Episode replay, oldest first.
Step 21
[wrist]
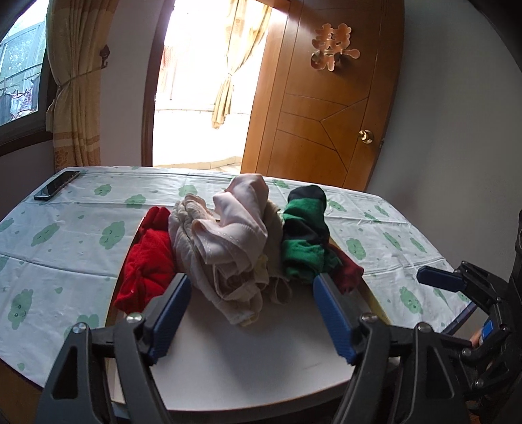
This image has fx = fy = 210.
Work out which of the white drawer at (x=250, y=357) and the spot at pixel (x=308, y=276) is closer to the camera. the white drawer at (x=250, y=357)
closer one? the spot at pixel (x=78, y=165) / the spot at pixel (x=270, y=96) the spot at pixel (x=78, y=165)
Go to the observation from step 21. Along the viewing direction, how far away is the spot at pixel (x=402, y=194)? about 81.9 cm
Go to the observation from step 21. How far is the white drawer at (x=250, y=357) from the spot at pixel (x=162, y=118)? about 270.3 cm
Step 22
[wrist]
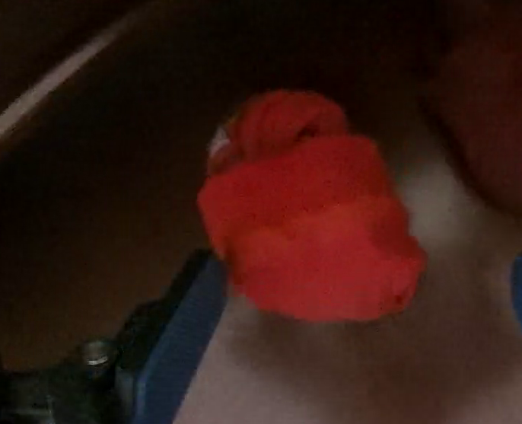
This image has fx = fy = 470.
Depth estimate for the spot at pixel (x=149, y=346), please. about 9.0 cm
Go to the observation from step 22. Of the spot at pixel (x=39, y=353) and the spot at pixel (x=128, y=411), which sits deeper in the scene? the spot at pixel (x=39, y=353)
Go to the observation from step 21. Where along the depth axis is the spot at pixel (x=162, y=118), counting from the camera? about 218.3 cm
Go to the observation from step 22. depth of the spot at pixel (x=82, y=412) about 7.0 cm
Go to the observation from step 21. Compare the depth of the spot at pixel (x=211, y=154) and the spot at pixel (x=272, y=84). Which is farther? the spot at pixel (x=211, y=154)
